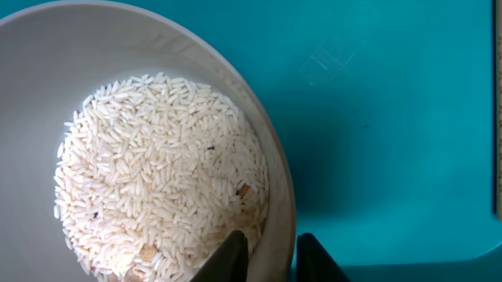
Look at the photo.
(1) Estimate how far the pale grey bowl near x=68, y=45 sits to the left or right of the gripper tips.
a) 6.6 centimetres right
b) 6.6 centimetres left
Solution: b)
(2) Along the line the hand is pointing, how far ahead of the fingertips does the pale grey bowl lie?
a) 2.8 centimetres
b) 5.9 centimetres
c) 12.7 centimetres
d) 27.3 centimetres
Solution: a)
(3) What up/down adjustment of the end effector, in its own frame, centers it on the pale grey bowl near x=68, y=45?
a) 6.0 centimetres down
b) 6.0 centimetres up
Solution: b)
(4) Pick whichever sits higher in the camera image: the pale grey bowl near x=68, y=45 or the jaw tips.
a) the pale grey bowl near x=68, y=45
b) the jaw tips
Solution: a)
